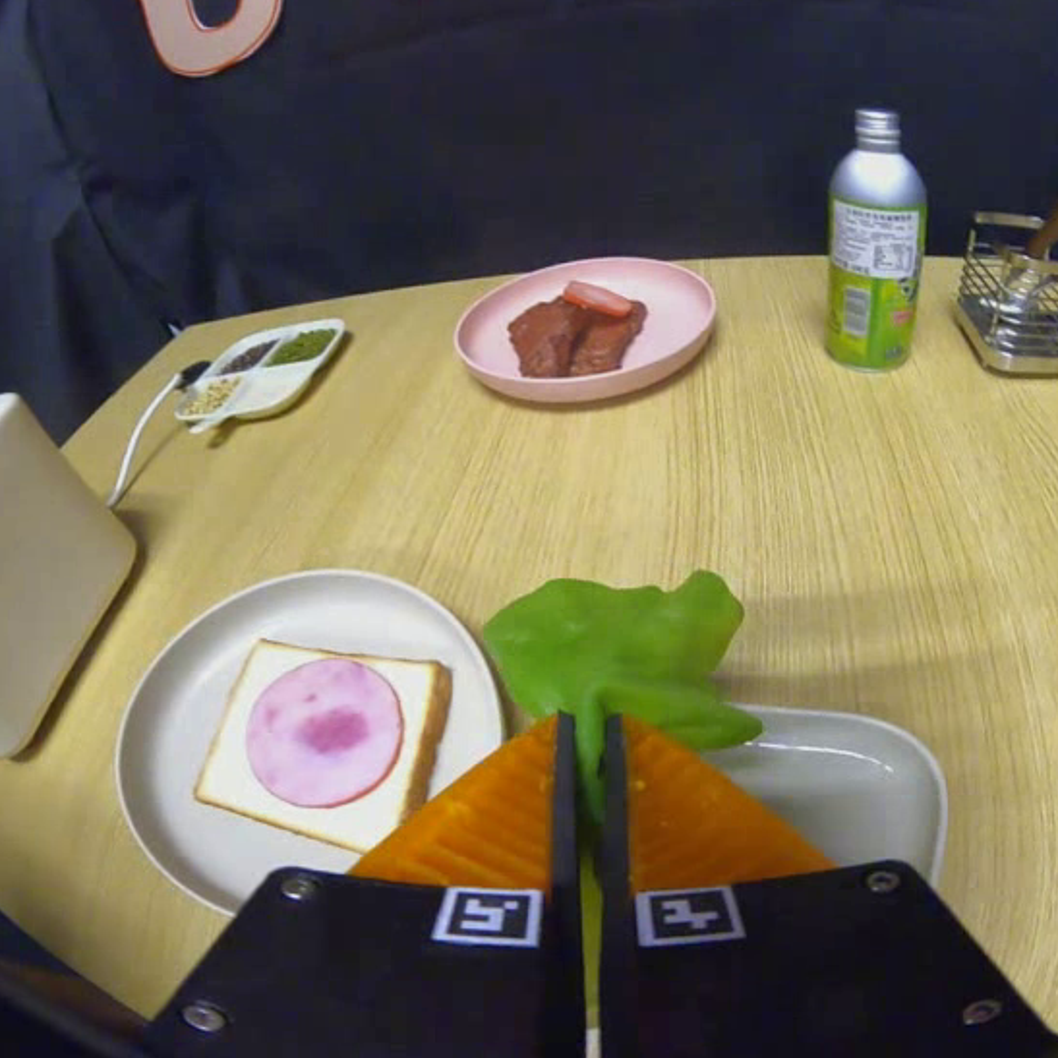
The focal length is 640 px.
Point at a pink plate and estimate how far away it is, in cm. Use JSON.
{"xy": [666, 287], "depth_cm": 53.1}
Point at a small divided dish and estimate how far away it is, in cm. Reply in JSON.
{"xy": [254, 383], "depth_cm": 53.5}
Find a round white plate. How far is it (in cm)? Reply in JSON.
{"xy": [349, 610], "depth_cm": 29.9}
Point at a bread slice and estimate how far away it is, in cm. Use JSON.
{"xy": [356, 822], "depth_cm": 19.3}
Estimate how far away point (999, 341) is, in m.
0.370
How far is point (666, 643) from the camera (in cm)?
16.5
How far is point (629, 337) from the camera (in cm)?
48.0
